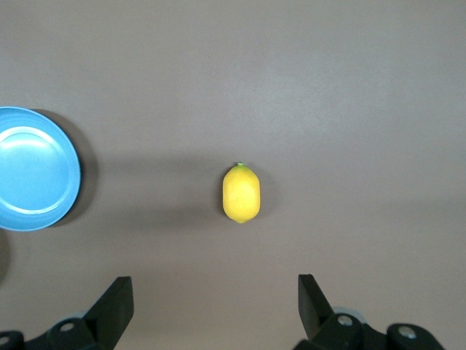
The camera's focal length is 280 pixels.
Operator: Would turning the camera right swing it away from or toward the blue plate near (x=33, y=168)?
Robot: away from
Operator: In a per-half count of items, which half's total, right or left, does the blue plate near (x=33, y=168) not add to?
Robot: right
